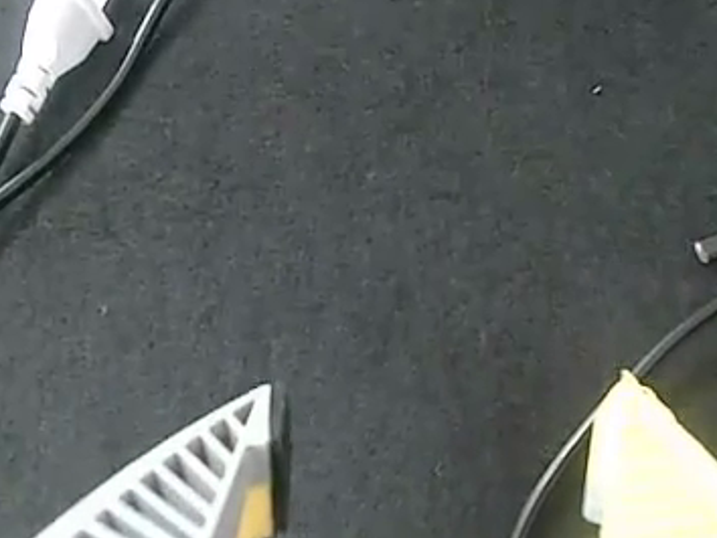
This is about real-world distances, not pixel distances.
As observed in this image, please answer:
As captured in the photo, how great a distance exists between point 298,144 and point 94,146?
0.055 metres

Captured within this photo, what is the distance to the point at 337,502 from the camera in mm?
196

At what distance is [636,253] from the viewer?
0.700ft

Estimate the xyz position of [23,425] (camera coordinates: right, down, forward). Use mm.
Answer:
(-77, 36, 210)

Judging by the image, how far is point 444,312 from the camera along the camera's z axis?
0.211 m

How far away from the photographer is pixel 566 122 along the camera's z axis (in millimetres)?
230

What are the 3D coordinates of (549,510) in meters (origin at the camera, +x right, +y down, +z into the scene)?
(0.039, 0.049, 0.191)

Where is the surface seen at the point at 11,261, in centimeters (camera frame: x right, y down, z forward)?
(-8.7, -0.2, 22.9)

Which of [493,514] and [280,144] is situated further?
[280,144]

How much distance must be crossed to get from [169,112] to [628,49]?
0.121 metres

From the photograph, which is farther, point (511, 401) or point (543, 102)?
point (543, 102)

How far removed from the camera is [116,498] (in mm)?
100

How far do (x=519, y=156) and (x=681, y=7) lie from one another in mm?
61

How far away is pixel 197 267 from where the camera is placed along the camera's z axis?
22.3cm

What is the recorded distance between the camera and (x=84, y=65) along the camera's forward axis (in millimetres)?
254

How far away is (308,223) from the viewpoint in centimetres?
22.5

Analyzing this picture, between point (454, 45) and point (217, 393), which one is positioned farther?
point (454, 45)

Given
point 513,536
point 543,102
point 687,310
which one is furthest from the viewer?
point 543,102

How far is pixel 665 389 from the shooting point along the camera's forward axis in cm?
20.0

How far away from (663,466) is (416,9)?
17.0cm

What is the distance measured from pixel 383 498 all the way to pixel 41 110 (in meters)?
0.140

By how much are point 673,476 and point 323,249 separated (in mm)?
124

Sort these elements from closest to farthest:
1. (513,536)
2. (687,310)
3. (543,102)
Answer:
1. (513,536)
2. (687,310)
3. (543,102)
